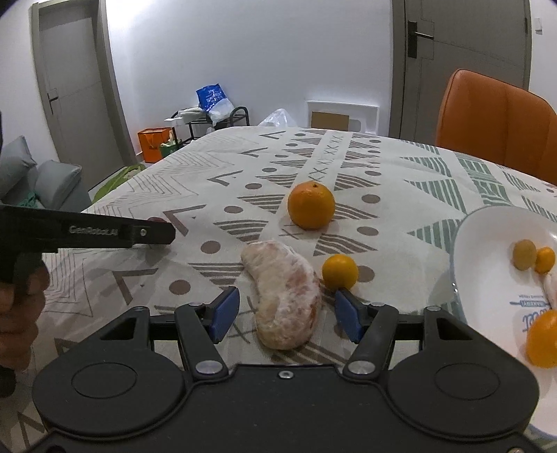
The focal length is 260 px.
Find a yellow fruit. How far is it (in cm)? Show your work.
Location: (339, 271)
Edge pixels: (322, 273), (358, 270)
Size in the image = √((358 − 322)² + (273 − 270)²) = 36 px
Physical size ≈ 2.4 cm
Distance from the camera = focal length × physical size / size in the image = 260 × 2.4 / 36 = 17.3 cm
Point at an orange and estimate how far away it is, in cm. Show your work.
Location: (310, 200)
Edge pixels: (287, 205), (335, 205)
Size in the image = 335 − 287 = 48 px
Physical size ≈ 4.0 cm
Distance from the camera = focal length × physical size / size in the image = 260 × 4.0 / 48 = 21.7 cm
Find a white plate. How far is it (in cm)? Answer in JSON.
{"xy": [501, 299], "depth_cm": 14.0}
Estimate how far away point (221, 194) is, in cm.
27.6
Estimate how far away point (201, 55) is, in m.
1.582
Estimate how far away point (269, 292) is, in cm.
16.3
